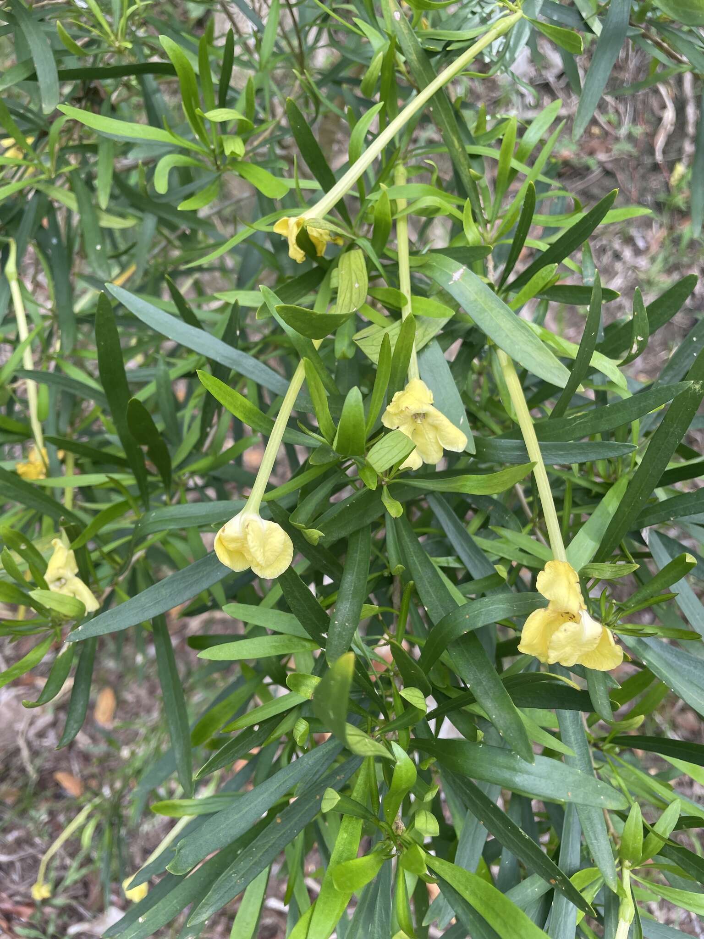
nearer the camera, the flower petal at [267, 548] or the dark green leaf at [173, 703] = the flower petal
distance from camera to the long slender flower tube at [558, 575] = 227 mm
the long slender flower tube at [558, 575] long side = 88 mm
